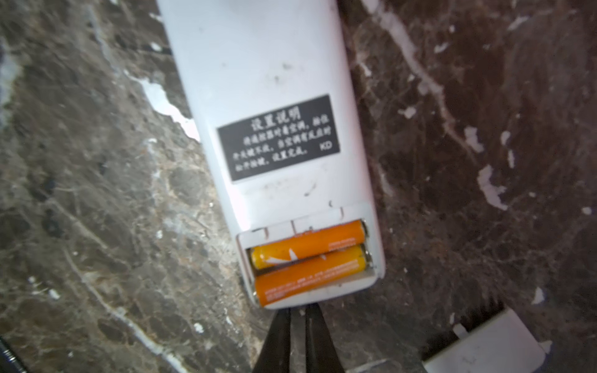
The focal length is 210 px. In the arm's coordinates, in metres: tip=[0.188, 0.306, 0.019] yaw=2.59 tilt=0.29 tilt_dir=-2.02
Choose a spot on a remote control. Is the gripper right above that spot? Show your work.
Remote control: pixel (268, 73)
Going straight down, the gripper lands at: (294, 301)
Error right in the picture ≈ -0.006 m
Error up in the picture ≈ 0.089 m
Picture right, in the arm's axes = (cos(yaw), sin(yaw)) = (cos(2.59), sin(2.59)) = (-0.852, 0.524)
Picture up, in the arm's axes = (-sin(yaw), cos(yaw)) = (-0.524, -0.852)
Move = error right · picture right + error up · picture up = -0.006 · (-0.852, 0.524) + 0.089 · (-0.524, -0.852) = (-0.042, -0.079) m
New position = tip + move = (0.188, 0.306) + (-0.042, -0.079) = (0.146, 0.227) m
Distance to move = √((-0.042)² + (-0.079)²) = 0.089 m
Lined up (within 0.02 m)? 0.089 ≥ 0.02, so no
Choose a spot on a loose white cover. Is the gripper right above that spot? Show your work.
Loose white cover: pixel (484, 347)
Going straight down, the gripper lands at: (294, 301)
Error right in the picture ≈ 0.091 m
Error up in the picture ≈ -0.019 m
Picture right, in the arm's axes = (cos(yaw), sin(yaw)) = (cos(2.59), sin(2.59)) = (-0.852, 0.524)
Picture up, in the arm's axes = (-sin(yaw), cos(yaw)) = (-0.524, -0.852)
Move = error right · picture right + error up · picture up = 0.091 · (-0.852, 0.524) + (-0.019) · (-0.524, -0.852) = (-0.068, 0.064) m
New position = tip + move = (0.188, 0.306) + (-0.068, 0.064) = (0.120, 0.370) m
Distance to move = √((-0.068)² + 0.064²) = 0.093 m
Lined up (within 0.02 m)? 0.093 ≥ 0.02, so no
